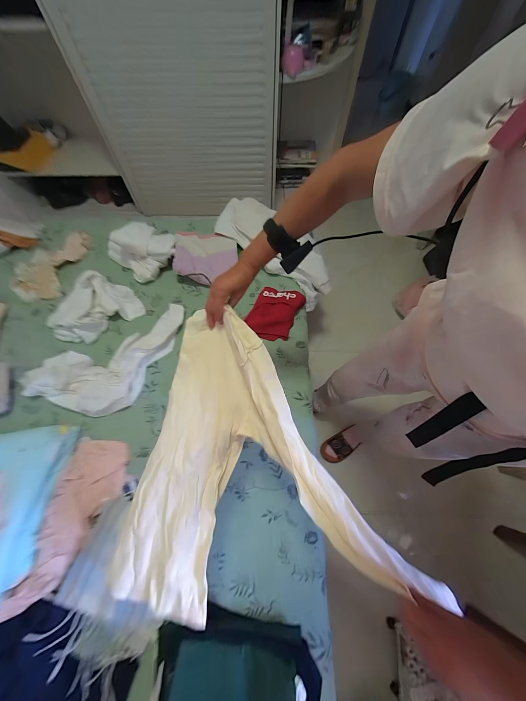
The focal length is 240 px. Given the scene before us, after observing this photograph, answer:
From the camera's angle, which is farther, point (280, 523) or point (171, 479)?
point (280, 523)

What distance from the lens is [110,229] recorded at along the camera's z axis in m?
1.132

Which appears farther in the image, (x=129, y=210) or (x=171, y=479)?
(x=129, y=210)

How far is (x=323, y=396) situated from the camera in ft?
3.478

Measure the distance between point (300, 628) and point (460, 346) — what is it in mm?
725

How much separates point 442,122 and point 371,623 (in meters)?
1.689

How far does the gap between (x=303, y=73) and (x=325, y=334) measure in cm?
149.0

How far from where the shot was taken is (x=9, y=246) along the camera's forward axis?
1110mm

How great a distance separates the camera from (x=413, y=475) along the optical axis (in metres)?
1.174

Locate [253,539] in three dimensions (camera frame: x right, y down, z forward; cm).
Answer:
(-2.7, 51.7, 66.8)

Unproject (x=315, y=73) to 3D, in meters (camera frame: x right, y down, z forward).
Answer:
(0.315, -1.651, 1.459)

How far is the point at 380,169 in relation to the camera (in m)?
0.292

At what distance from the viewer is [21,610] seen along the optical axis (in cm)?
58.0

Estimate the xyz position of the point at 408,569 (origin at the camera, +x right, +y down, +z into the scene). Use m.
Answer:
(0.231, 0.349, 0.389)

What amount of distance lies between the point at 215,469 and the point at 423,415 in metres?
0.525

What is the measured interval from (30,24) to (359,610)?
297.8 centimetres

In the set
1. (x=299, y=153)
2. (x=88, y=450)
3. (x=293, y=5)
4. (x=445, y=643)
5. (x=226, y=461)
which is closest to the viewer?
(x=445, y=643)

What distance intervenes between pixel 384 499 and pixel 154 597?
41.19 inches

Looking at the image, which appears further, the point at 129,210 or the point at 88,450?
the point at 129,210

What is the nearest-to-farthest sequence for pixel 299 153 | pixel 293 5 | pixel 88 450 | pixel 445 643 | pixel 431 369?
pixel 445 643 → pixel 431 369 → pixel 88 450 → pixel 293 5 → pixel 299 153

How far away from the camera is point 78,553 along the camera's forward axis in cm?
62.8

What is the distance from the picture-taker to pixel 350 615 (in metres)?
1.120

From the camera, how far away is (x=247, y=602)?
610 millimetres
